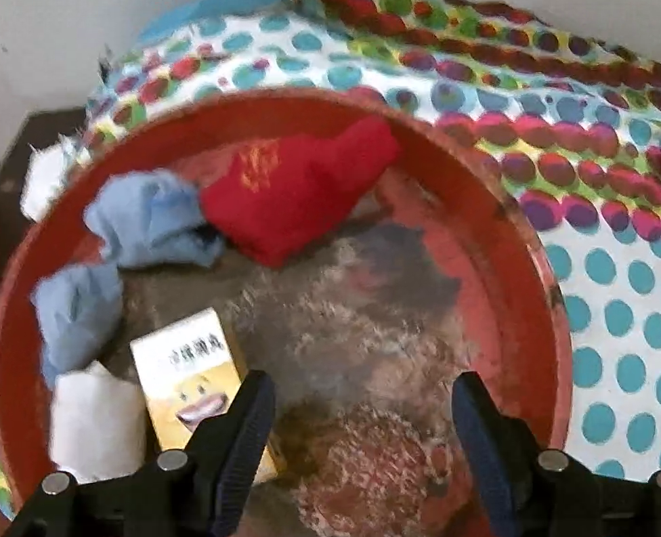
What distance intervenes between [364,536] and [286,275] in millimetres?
151

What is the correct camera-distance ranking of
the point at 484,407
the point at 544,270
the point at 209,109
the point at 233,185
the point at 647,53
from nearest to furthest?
the point at 484,407 < the point at 544,270 < the point at 233,185 < the point at 209,109 < the point at 647,53

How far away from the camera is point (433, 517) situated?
0.181 metres

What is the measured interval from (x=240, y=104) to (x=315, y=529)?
255mm

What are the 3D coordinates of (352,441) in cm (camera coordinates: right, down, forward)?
(1.0, 8.9, 20.0)

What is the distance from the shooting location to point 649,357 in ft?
0.655

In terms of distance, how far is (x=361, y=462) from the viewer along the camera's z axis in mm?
196

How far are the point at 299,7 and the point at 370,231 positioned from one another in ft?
0.705

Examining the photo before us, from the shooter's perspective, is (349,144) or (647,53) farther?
(647,53)

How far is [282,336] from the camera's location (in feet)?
0.738

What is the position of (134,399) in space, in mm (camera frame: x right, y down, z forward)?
(-100, 66, 187)

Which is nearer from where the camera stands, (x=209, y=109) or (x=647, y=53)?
(x=209, y=109)

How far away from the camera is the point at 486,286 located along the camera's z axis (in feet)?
0.739

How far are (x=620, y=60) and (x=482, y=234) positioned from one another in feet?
0.869

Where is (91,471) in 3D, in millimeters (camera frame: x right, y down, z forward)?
(-116, 96, 157)

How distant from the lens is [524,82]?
11.33 inches

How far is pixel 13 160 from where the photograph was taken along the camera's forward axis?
1.655ft

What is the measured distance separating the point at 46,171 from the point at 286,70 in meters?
0.420

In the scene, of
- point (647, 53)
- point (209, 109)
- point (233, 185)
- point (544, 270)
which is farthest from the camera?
point (647, 53)

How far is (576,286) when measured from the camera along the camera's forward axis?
0.222 metres

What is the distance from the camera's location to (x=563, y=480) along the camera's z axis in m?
0.064

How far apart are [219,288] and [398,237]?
0.360ft

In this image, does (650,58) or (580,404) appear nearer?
(580,404)
